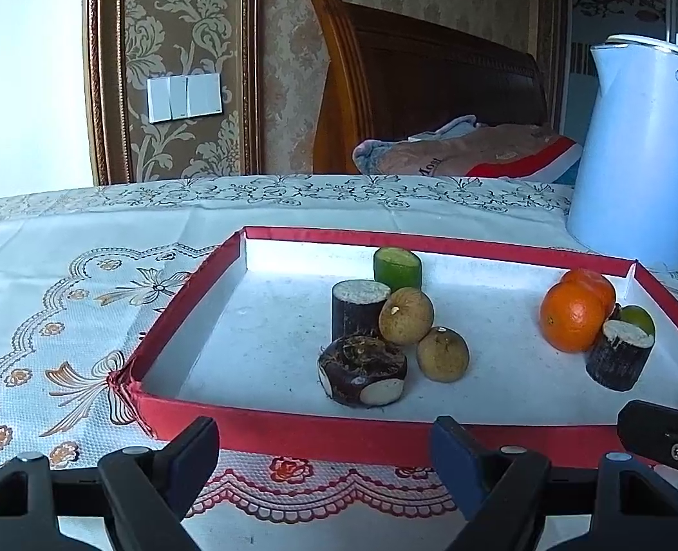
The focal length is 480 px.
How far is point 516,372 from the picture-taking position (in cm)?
25.8

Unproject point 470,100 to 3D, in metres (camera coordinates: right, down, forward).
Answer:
(0.522, -0.697, 1.777)

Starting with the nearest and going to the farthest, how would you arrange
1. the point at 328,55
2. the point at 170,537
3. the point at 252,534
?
the point at 170,537 < the point at 252,534 < the point at 328,55

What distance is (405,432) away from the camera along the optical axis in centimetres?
18.0

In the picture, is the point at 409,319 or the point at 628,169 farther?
the point at 628,169

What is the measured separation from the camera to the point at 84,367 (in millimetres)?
248

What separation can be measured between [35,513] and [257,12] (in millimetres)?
1130

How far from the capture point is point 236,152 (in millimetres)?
1063

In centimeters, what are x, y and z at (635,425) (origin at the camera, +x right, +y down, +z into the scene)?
(10.6, 5.1, 14.2)

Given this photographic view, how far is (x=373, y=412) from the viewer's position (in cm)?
22.6

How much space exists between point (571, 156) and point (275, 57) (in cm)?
121.6

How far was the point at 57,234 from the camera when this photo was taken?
1.432 ft

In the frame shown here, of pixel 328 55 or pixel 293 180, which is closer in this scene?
pixel 293 180

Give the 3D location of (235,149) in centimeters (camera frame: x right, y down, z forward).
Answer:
(-23.3, -28.9, 106.2)

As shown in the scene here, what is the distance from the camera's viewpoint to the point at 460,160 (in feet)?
3.897

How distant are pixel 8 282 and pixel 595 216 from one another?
55.9 centimetres

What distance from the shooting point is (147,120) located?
0.863 meters

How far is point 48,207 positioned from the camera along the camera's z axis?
1.742ft

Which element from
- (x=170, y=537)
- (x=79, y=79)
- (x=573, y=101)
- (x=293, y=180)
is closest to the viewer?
(x=170, y=537)

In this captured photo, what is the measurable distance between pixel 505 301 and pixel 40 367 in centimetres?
31.1

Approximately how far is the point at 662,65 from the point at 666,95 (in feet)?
0.100

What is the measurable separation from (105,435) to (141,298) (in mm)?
137

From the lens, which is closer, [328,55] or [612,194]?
[612,194]
